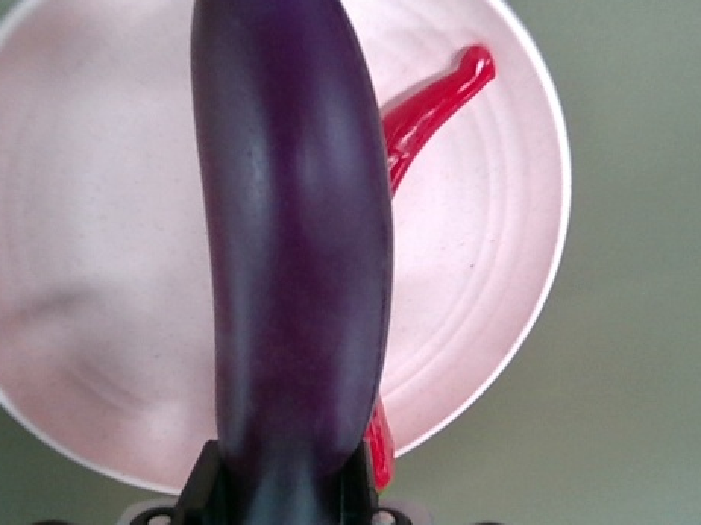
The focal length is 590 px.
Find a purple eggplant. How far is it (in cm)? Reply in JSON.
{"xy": [289, 123], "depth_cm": 10.7}
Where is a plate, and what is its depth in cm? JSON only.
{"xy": [66, 229], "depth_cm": 17.9}
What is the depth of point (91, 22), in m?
0.155
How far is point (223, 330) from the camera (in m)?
0.130
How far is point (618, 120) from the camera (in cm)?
22.6
